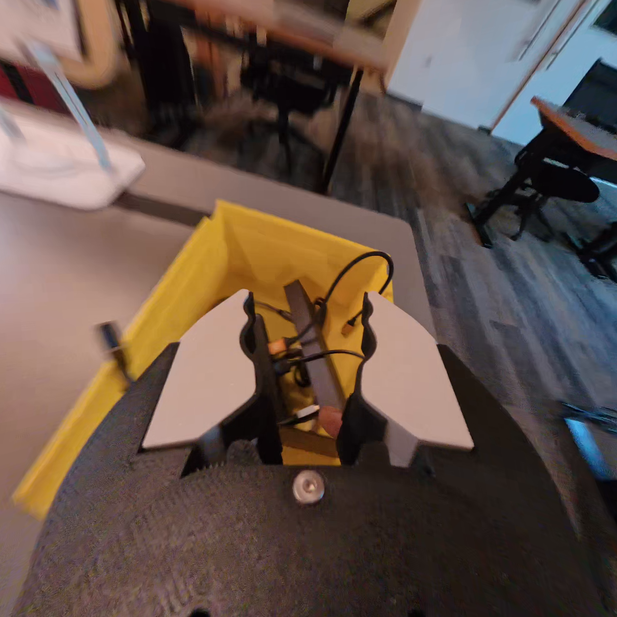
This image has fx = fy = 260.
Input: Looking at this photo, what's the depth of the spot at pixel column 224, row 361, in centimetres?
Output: Looks like 8.3 cm.
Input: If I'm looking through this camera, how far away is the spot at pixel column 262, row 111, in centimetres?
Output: It's 237.5 cm away.
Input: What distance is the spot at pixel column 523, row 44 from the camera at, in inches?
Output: The depth is 122.3 in.
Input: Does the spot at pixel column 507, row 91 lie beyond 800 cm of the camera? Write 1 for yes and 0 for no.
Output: 0
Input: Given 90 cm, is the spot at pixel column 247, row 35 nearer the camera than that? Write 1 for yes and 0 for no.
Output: 0
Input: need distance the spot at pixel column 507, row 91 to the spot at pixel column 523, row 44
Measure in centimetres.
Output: Just about 44.9 cm.
